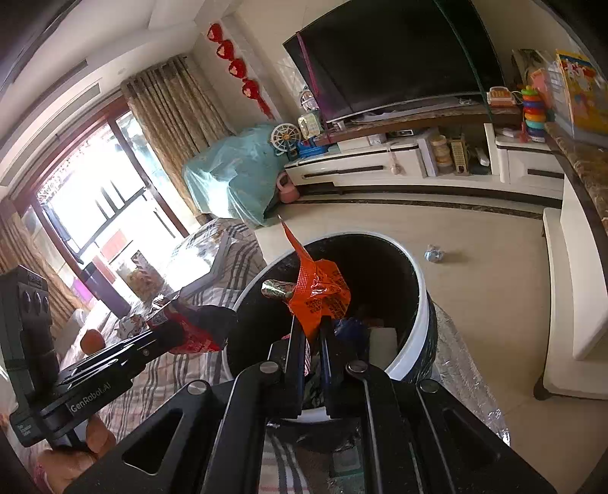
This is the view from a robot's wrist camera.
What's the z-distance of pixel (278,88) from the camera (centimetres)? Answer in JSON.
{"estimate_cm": 166.6}
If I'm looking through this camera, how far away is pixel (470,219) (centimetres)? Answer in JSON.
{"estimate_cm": 86.6}
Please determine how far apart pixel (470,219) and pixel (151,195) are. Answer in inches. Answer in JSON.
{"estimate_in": 113.9}
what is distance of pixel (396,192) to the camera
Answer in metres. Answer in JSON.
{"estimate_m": 1.312}
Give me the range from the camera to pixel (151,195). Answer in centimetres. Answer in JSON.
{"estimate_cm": 215.3}
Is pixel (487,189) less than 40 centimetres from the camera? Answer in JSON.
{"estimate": false}
